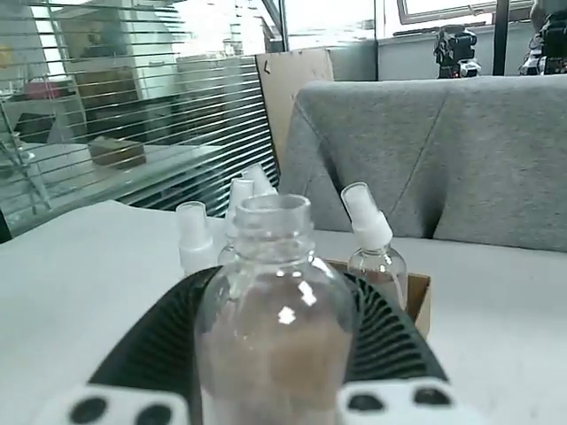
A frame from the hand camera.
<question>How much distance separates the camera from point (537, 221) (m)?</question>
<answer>0.434m</answer>
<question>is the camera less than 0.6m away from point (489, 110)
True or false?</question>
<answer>true</answer>
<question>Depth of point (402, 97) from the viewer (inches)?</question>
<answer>16.7in</answer>
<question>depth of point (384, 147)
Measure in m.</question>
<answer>0.460m</answer>
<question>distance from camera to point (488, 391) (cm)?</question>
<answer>29.4cm</answer>
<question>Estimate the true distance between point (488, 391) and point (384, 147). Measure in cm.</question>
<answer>26.8cm</answer>
